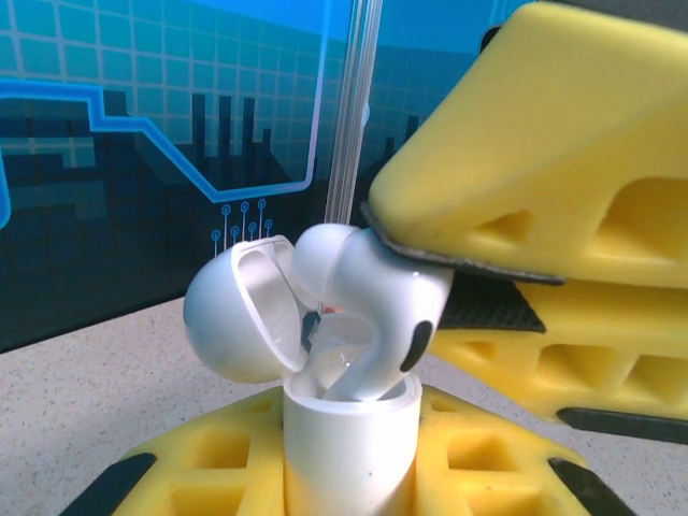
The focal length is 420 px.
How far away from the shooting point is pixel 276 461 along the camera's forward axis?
6.5 centimetres

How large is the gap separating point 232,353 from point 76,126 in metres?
0.51

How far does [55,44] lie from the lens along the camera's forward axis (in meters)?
0.42

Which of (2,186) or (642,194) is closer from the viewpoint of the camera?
(642,194)

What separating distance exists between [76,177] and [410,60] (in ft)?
1.76

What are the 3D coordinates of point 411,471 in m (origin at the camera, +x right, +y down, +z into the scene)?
(0.010, 0.033, 0.065)

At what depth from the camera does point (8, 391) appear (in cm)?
42.3

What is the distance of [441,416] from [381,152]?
2.450 feet

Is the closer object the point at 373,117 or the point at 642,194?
the point at 642,194

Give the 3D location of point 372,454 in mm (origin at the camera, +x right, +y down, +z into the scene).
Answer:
(4, 29, 60)

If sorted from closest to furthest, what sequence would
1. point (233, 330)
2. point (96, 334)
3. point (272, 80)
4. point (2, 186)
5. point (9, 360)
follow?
point (233, 330), point (2, 186), point (9, 360), point (96, 334), point (272, 80)

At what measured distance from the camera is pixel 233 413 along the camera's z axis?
78 millimetres

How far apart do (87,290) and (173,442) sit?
552mm

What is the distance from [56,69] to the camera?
1.413 ft

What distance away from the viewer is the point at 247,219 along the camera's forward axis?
0.70 meters

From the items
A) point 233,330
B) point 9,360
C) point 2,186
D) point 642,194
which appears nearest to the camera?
point 642,194

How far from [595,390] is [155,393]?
474mm

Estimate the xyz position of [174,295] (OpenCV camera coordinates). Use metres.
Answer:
(-0.259, 0.058, 0.639)

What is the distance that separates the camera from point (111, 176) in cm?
50.8

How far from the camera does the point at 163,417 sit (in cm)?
42.0

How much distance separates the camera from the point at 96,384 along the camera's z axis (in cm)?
44.9

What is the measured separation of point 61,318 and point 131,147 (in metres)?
0.23

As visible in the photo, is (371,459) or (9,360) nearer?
(371,459)
